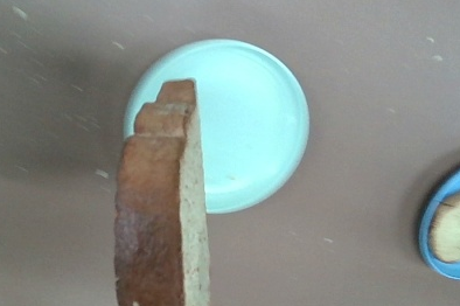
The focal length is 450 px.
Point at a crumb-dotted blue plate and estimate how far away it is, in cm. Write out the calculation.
Location: (252, 98)
Endpoints: (161, 59), (288, 177)
Size in pixels = √((288 − 161)² + (177 − 59)²) = 173 px
Actual size ≈ 20.7 cm
Depth = focal length × actual size ÷ size in pixels = 450 × 20.7 ÷ 173 = 53.8 cm
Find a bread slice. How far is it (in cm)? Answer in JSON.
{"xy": [161, 261], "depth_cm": 11.7}
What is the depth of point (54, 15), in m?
0.449
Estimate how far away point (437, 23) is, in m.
0.510
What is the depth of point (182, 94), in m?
0.166
